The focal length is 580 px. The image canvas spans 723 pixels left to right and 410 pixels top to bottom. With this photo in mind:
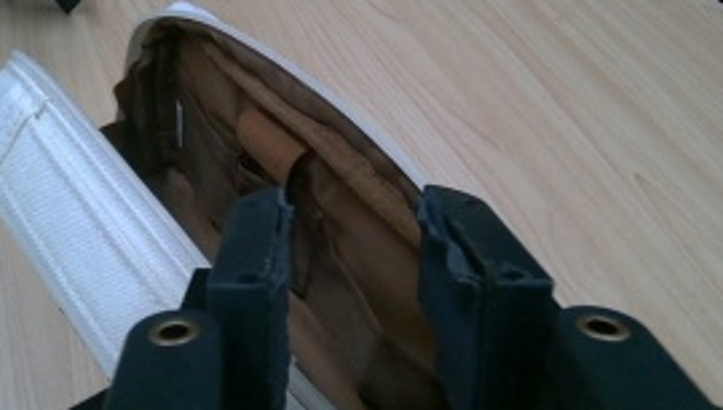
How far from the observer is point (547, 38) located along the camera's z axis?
38.4 cm

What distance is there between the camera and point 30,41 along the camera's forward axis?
1.012 ft

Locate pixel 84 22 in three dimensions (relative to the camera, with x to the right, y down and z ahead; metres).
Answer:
(-0.162, -0.107, 0.324)

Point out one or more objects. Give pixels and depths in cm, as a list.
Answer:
- white wall (73, 205): 13.3 cm

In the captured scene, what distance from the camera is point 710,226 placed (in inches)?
12.16

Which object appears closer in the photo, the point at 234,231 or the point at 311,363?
the point at 234,231

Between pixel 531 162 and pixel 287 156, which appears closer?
pixel 287 156

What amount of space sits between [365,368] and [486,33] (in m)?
0.254

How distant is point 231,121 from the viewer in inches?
7.58

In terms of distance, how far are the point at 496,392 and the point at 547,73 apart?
0.315 m

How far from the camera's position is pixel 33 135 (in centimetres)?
14.2

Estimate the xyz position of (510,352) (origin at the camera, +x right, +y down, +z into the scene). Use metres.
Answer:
(0.019, 0.019, 0.079)

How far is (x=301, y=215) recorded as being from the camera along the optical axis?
0.625ft

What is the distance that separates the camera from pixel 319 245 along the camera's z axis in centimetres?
18.9

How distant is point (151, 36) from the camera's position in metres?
0.199

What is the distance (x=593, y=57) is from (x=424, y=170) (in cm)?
16.0

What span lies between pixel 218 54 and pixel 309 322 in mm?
111

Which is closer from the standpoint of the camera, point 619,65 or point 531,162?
point 531,162
